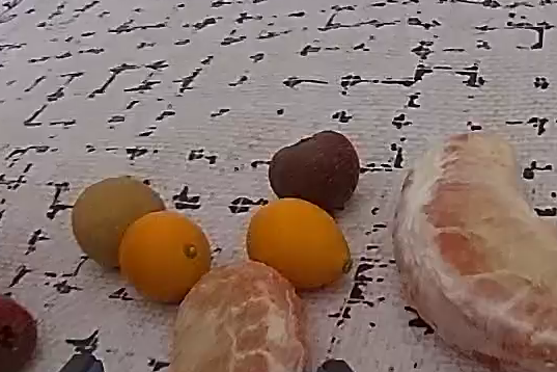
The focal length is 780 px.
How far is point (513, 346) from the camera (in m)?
0.152
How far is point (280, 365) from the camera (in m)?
0.154
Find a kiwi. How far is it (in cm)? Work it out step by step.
Location: (112, 203)
Opposite edges: (83, 250), (138, 179)
Size in the image = sqrt((138 - 83)^2 + (250 - 179)^2) = 90 px
Actual size ≈ 2.6 cm
Depth = focal length * actual size / size in the image = 780 * 2.6 / 90 = 22.5 cm
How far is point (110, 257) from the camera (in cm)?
22.3
